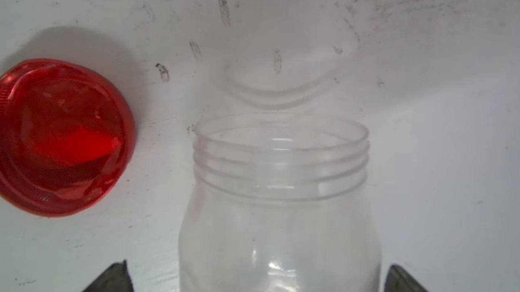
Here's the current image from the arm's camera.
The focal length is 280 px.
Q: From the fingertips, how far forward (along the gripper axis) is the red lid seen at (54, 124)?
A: about 2.0 inches
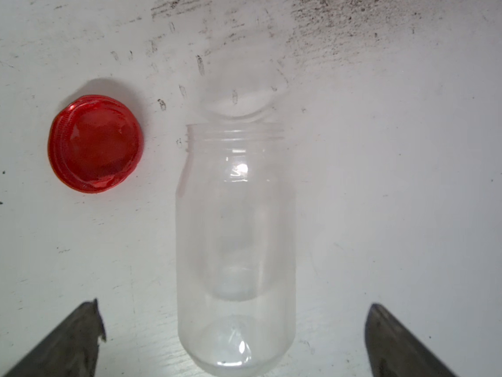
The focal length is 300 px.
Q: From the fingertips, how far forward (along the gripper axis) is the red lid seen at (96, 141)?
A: about 5.3 inches
